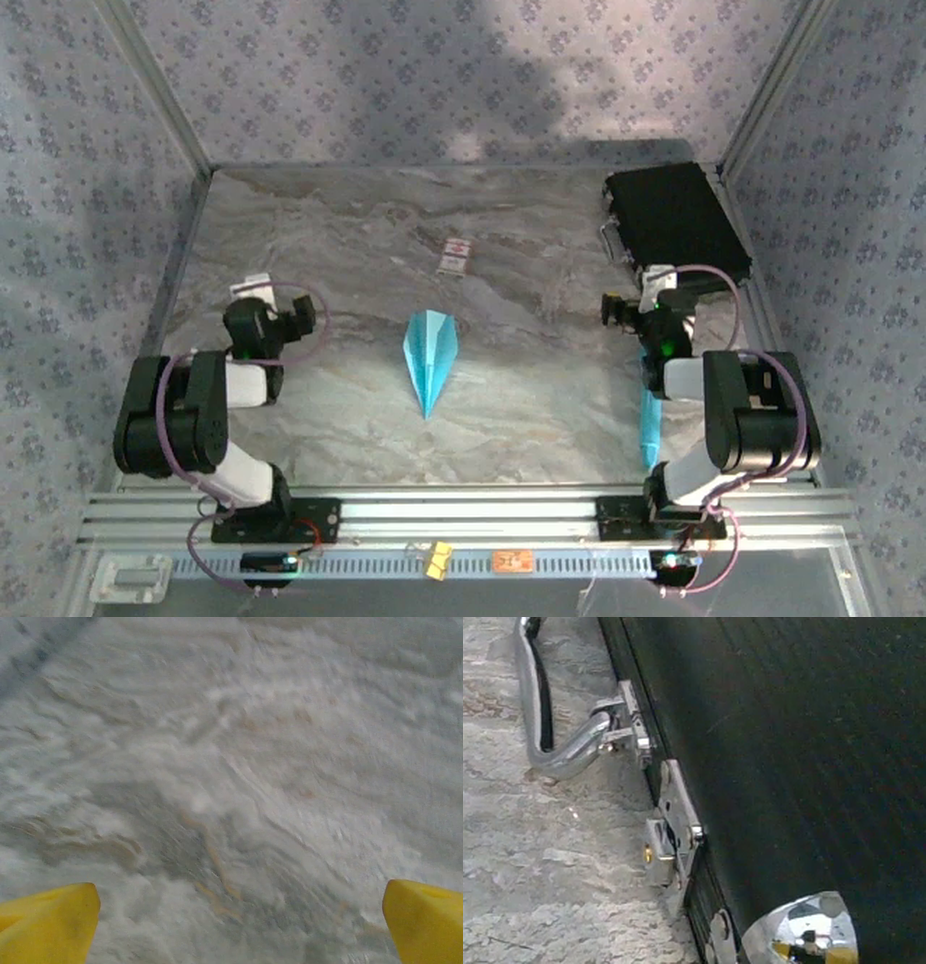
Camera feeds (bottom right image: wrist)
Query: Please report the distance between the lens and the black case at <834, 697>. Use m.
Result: 0.142 m.
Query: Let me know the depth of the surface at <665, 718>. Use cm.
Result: 15.0 cm.
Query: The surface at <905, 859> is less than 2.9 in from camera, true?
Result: No.
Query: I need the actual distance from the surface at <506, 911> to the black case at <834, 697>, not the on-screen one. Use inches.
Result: 4.3 in.
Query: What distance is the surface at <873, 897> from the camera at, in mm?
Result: 106 mm.
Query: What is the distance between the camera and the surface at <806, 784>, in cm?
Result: 12.3 cm.
